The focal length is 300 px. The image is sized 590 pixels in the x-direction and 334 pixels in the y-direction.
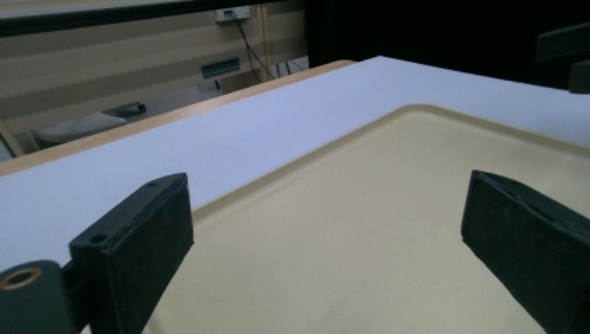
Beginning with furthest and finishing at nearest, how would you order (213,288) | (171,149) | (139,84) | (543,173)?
(139,84) → (171,149) → (543,173) → (213,288)

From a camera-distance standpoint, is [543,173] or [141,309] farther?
[543,173]

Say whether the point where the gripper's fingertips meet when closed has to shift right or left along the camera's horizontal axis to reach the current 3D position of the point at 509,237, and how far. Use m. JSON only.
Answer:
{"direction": "right", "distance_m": 0.044}

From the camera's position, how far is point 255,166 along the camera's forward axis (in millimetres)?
312

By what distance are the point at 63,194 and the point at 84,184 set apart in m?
0.019

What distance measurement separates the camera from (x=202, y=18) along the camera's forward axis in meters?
1.366

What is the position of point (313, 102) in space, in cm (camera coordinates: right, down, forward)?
(2.7, -9.5, 44.9)

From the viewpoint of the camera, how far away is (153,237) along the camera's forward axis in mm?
73

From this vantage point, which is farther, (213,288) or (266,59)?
(266,59)

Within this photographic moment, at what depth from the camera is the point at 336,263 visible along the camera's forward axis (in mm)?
203

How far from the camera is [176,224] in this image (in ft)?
0.275

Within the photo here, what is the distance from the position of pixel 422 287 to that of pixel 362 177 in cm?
11.8

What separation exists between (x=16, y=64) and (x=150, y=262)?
54.60 inches

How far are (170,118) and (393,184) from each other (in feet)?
1.185

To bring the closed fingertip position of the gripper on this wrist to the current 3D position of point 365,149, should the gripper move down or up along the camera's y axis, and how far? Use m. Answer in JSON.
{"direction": "up", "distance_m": 0.025}

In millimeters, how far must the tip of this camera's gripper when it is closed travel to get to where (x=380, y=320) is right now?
104

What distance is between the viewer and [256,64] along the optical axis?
165.7 cm

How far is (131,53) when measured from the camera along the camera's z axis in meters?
1.244

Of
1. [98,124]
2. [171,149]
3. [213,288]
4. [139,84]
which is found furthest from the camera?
[98,124]

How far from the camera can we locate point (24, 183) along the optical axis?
1.011 feet

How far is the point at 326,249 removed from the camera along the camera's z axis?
213 mm

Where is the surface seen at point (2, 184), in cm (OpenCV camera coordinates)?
(-30.0, 1.9, 30.7)

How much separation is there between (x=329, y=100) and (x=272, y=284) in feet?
1.039

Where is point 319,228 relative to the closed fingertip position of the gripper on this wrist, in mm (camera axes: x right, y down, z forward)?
(8, 40, 116)

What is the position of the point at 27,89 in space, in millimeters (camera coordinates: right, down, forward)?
(-967, -276, 1080)

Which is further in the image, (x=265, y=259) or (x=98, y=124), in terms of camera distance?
(x=98, y=124)

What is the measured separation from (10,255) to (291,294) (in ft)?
0.708
